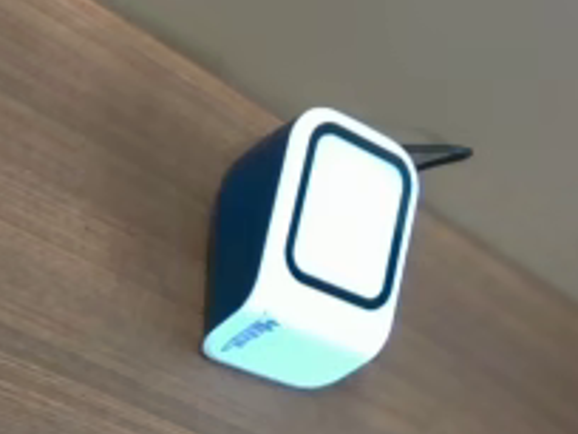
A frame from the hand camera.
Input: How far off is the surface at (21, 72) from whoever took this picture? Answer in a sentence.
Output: The surface at (21, 72) appears at a camera distance of 0.477 meters.
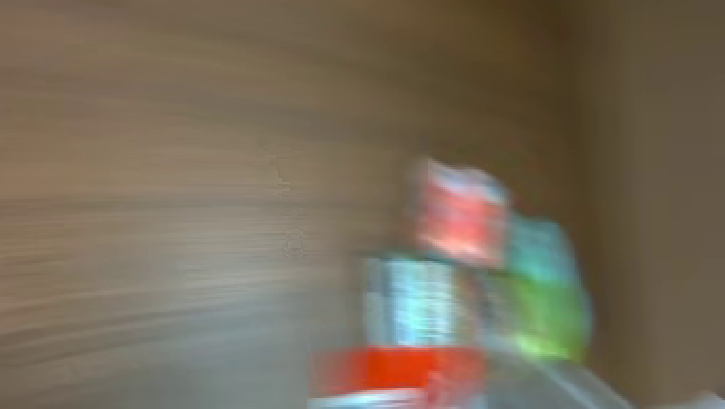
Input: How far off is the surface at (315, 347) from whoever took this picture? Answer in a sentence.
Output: The surface at (315, 347) appears at a camera distance of 0.379 meters.
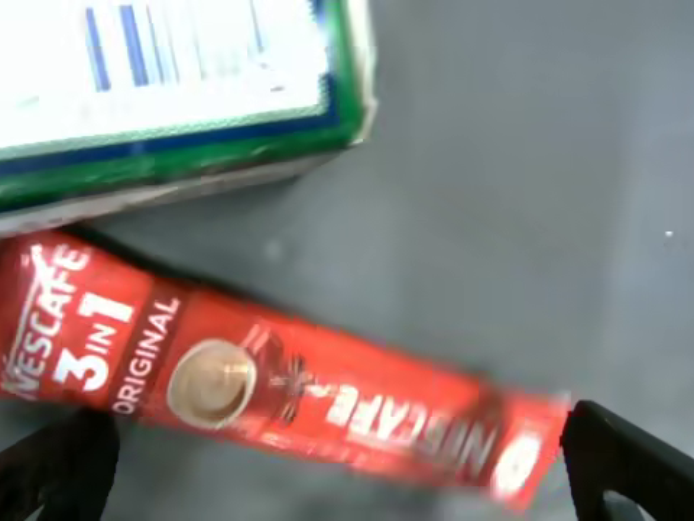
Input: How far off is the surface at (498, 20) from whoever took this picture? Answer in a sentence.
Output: The surface at (498, 20) appears at a camera distance of 0.100 meters.
